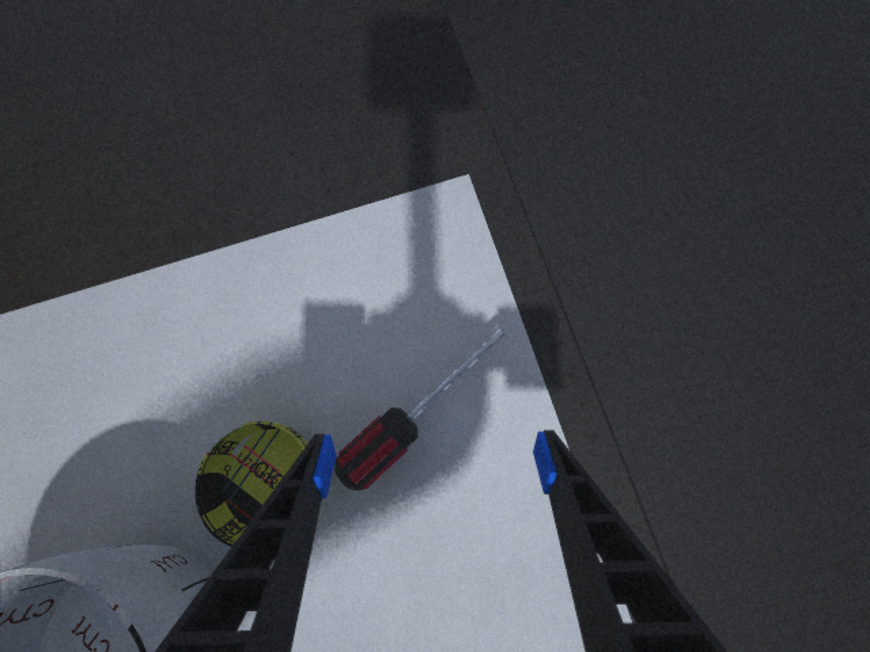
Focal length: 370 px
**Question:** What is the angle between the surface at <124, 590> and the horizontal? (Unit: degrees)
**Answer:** ~87°.

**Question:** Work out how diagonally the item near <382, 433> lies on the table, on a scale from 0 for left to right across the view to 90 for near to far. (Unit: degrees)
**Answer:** ~42°.

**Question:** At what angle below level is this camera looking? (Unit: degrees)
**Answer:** ~77°.

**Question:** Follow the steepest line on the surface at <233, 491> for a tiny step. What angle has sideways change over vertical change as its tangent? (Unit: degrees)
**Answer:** ~90°.

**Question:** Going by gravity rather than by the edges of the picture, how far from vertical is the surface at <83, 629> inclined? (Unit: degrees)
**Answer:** ~90°.

